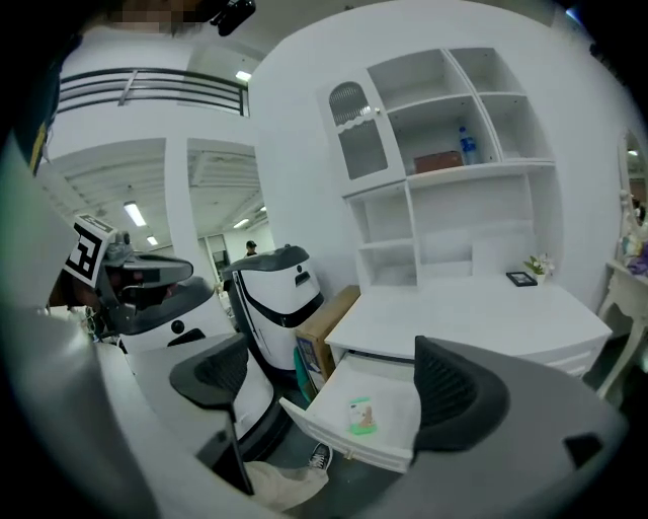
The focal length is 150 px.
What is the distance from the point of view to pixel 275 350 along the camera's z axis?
1037 millimetres

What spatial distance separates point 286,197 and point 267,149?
0.719m

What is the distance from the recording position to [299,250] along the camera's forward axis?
48.56 inches

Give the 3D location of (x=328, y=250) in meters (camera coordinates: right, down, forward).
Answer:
(0.039, -0.079, 1.384)

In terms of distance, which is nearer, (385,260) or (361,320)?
(361,320)

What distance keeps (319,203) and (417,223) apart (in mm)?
828

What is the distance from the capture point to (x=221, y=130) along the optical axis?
1.350 metres

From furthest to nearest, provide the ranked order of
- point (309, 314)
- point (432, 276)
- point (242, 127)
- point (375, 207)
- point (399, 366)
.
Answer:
point (242, 127) → point (309, 314) → point (375, 207) → point (432, 276) → point (399, 366)

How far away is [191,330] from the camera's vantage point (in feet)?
1.627

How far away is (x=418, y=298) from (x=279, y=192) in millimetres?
1649

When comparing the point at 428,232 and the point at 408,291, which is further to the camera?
the point at 428,232

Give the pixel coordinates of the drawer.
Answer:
(338, 445)

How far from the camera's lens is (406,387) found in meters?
0.418

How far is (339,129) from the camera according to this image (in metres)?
0.650

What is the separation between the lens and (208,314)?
59.5 centimetres

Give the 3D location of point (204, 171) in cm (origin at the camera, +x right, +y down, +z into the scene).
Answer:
(-221.2, -161.7, 216.6)

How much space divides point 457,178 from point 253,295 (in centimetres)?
142.8

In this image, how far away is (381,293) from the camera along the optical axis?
2.596 ft
